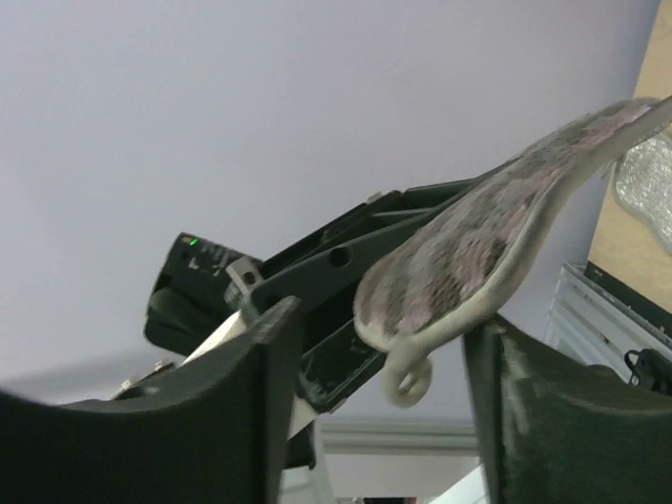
The z-distance from the camera to the surface at [292, 240] is 604 millimetres.
The z-distance from the camera to the surface at [316, 89] is 545 millimetres.
The z-distance from the camera to the surface at [643, 138] is 136 millimetres.
The z-distance from the camera to the surface at [216, 277] is 270 millimetres.
The z-distance from the camera to the surface at [22, 321] is 638 millimetres.
